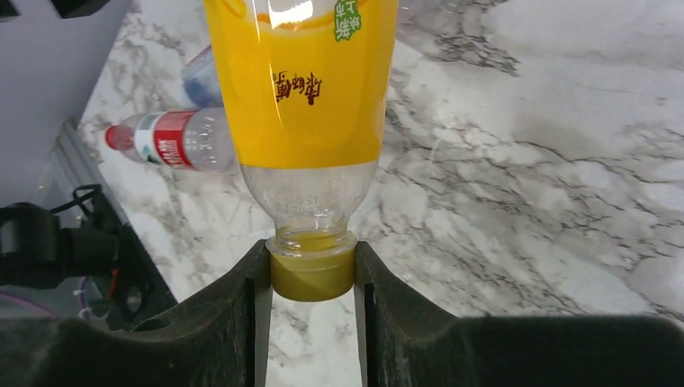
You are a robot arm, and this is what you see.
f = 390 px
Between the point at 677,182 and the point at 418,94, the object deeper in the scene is the point at 418,94.
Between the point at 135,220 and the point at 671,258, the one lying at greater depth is the point at 135,220.
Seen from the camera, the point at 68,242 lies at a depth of 18 in.
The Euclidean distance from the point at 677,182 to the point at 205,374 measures 10 in.
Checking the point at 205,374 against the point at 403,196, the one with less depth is the point at 205,374.
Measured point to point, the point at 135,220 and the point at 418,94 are 16 in apart.
